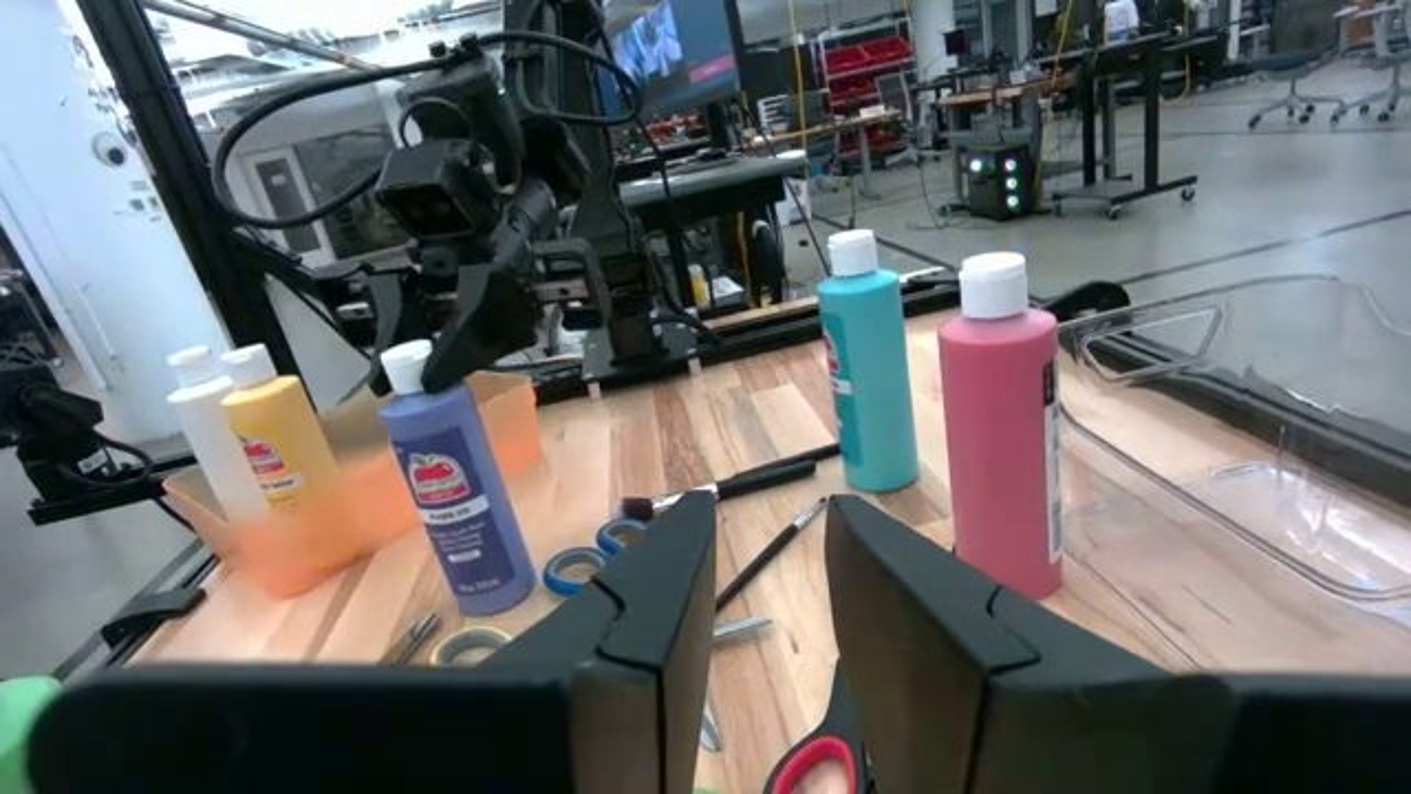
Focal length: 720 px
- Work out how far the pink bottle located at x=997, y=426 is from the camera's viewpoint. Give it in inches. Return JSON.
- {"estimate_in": 12.2}
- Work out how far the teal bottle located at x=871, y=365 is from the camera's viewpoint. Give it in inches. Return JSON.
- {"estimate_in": 16.8}
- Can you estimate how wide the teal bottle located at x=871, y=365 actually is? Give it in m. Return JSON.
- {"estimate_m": 0.048}
